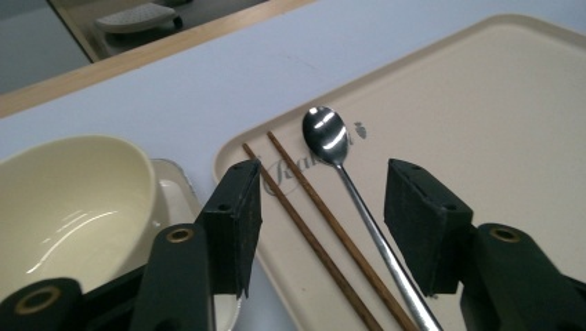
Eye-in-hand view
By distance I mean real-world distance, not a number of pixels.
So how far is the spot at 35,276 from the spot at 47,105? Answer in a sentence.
The distance separating the spot at 35,276 and the spot at 47,105 is roughly 21.8 centimetres.
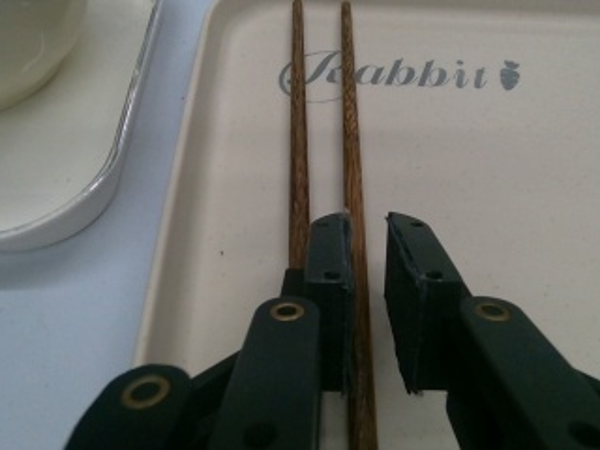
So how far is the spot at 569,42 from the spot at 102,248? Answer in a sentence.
The distance separating the spot at 569,42 and the spot at 102,248 is roughly 21.2 centimetres.
